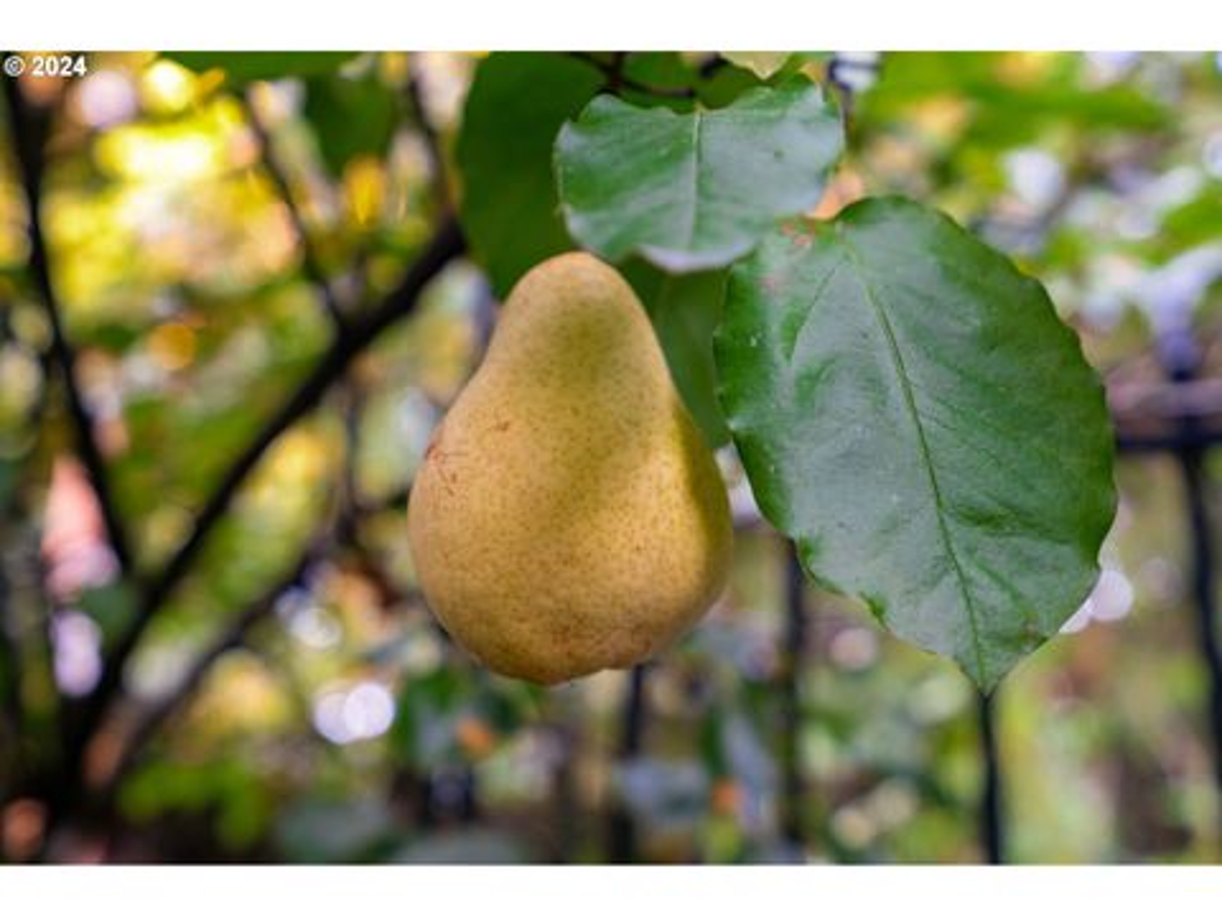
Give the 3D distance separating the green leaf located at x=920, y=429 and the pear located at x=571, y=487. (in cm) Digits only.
8.0
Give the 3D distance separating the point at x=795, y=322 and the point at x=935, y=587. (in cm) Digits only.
6.7
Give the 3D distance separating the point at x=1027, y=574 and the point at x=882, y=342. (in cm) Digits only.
6.1
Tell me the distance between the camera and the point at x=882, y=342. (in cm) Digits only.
41.5
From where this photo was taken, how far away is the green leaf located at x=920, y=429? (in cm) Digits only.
40.1
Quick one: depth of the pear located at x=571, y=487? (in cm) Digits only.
42.0
